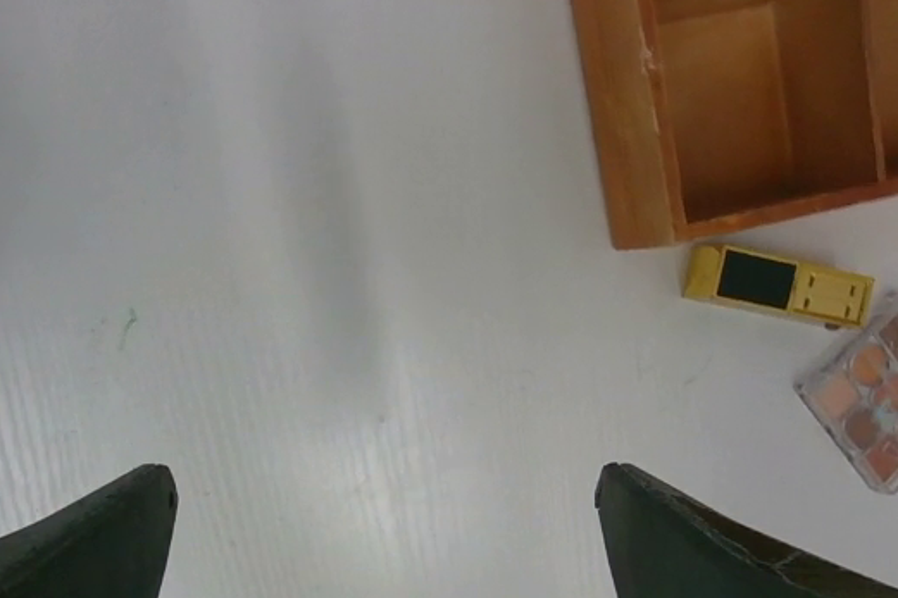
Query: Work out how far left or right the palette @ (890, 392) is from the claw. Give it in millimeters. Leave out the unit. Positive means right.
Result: 235
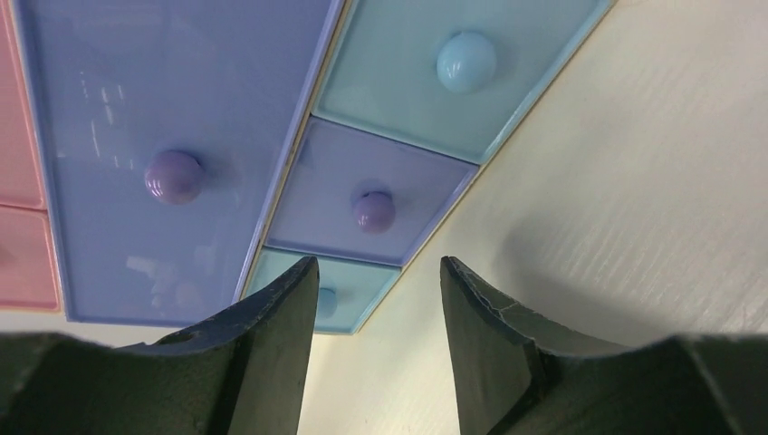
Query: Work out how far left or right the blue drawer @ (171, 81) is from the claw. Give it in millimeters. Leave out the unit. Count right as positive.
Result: -63
